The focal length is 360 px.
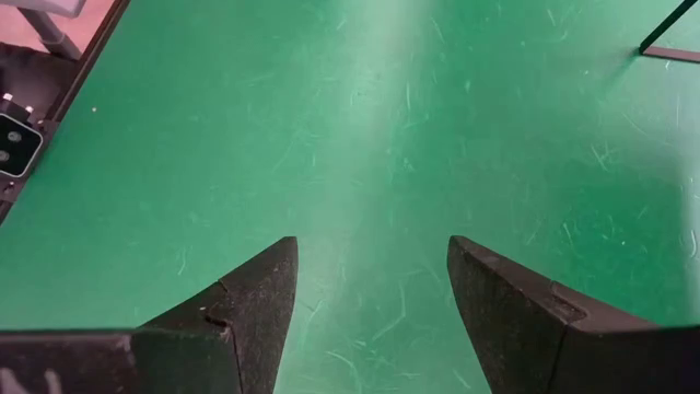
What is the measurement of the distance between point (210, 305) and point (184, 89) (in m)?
0.33

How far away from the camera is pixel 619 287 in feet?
0.88

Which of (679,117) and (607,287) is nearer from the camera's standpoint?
(607,287)

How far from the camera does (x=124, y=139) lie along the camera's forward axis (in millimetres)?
323

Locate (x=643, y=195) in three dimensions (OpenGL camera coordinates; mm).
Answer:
(243, 2, -292)

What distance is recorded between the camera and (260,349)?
7.2cm

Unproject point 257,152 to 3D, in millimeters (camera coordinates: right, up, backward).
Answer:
(-81, 39, -315)

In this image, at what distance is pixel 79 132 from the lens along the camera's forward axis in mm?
327

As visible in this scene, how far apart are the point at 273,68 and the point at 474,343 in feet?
1.05

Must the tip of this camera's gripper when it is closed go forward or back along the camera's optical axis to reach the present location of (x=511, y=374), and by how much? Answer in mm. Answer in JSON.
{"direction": "back", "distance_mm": 33}

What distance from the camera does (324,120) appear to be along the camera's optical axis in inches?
12.76

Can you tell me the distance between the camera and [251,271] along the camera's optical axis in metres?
0.08

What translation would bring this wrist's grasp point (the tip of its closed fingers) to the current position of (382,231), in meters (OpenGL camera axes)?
(0.016, -0.009, -0.179)

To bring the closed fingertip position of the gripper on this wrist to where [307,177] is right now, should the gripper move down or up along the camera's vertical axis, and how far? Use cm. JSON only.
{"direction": "up", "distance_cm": 3.5}

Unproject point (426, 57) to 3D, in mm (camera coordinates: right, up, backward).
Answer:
(74, 136, -346)

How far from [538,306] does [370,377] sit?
21.6 cm

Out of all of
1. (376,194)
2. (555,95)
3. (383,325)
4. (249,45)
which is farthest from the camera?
(249,45)

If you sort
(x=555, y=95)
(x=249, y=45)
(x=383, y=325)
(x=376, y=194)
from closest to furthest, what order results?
(x=383, y=325) < (x=376, y=194) < (x=555, y=95) < (x=249, y=45)

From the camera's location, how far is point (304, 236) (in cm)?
28.8

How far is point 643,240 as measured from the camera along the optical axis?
27.9cm

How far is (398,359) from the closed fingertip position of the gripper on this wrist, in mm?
178

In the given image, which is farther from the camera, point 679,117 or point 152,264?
point 679,117

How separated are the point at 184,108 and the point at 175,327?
1.053 ft

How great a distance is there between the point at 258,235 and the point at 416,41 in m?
0.24

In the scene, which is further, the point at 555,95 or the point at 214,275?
the point at 555,95

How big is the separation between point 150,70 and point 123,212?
0.482 ft

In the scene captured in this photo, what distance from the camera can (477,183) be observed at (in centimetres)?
30.0
